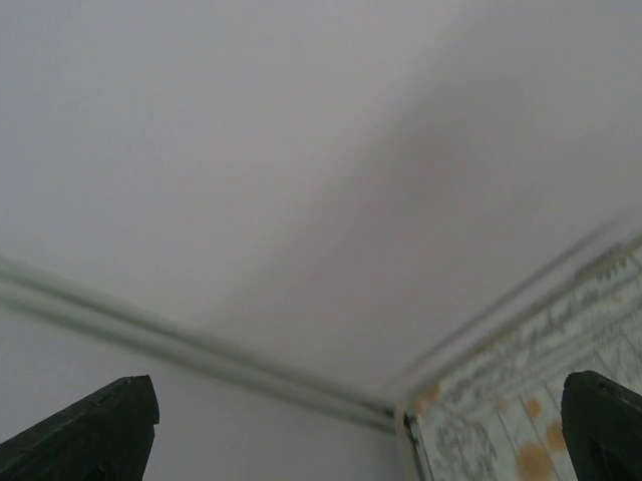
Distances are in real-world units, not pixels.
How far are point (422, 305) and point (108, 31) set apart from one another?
387mm

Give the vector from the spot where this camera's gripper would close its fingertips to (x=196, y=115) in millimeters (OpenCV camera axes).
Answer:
(-101, -128, 238)

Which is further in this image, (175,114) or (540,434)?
(540,434)

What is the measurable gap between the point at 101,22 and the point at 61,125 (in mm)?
84

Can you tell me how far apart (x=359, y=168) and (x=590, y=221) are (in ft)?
0.851

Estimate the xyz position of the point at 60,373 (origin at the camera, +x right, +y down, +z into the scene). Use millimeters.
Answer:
(-216, 111, 373)

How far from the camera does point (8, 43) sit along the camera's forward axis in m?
0.291

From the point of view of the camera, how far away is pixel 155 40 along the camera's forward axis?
0.298 meters

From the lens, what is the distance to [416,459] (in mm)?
544

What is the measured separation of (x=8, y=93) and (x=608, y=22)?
0.435 metres

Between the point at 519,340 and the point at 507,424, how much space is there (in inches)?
3.80

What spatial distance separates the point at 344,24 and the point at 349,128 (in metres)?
0.078

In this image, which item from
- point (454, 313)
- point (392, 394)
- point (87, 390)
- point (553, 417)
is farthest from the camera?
point (392, 394)

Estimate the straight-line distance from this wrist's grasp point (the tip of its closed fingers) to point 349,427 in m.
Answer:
0.507

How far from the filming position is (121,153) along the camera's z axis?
346mm

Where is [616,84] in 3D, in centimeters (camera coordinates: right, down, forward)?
(24.5, -12.9, 34.1)

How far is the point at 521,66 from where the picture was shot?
1.070 ft

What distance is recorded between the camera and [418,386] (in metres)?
0.577

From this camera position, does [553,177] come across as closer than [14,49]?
No

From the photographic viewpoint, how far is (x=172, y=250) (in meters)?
0.407

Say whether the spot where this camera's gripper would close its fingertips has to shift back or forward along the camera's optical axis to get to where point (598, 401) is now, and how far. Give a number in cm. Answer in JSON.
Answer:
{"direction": "back", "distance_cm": 1.9}

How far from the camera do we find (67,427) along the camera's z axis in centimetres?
7.2

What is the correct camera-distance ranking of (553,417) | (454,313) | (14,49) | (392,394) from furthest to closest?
(392,394)
(454,313)
(553,417)
(14,49)

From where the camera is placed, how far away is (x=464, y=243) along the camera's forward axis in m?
0.438

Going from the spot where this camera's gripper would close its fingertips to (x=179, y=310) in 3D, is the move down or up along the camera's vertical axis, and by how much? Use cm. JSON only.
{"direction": "down", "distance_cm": 3.7}

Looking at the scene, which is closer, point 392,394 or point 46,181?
point 46,181

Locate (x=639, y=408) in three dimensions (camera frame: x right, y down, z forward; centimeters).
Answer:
(5.1, 2.7, 6.6)
